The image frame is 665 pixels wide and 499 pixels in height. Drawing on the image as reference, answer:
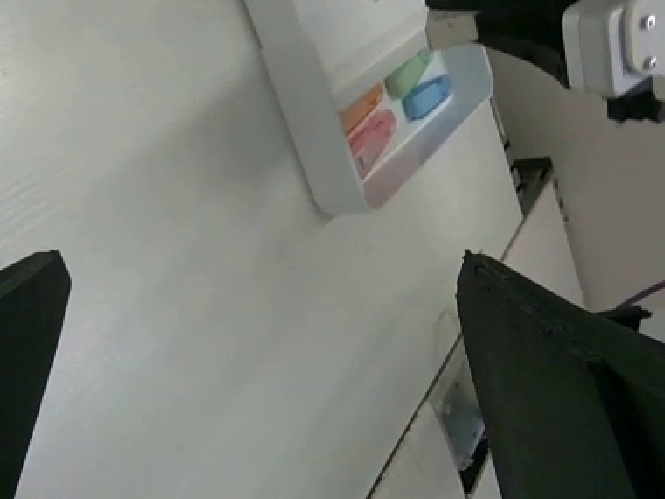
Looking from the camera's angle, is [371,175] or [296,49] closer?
[296,49]

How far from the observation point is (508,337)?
11.9cm

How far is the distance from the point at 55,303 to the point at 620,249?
889 millimetres

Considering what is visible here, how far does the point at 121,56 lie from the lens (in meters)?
0.360

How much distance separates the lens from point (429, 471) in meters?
0.614

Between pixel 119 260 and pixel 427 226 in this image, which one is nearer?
pixel 119 260

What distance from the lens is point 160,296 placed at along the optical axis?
381 millimetres

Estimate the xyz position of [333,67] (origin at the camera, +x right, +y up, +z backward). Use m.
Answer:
(0.000, 0.139, -0.516)

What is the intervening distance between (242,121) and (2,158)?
16.8 cm

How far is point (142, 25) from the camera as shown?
1.220 ft

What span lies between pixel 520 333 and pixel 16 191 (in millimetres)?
269

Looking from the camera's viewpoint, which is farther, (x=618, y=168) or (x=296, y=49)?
(x=618, y=168)

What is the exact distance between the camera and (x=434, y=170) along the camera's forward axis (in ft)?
2.135

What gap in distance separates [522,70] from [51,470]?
0.711 meters

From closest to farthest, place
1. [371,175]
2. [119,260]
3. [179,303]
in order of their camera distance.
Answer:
[119,260], [179,303], [371,175]

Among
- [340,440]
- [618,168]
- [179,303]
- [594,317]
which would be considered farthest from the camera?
[618,168]

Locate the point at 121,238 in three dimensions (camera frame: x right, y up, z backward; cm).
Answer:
(-11.2, 0.6, -36.0)

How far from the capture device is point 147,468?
14.65 inches

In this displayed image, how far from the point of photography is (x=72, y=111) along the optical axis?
0.335 m

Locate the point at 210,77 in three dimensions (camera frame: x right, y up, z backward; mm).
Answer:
(-76, 106, -414)

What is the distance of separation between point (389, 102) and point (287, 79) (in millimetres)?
153

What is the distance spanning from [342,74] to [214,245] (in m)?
0.192

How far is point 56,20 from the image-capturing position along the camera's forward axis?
32.8 cm
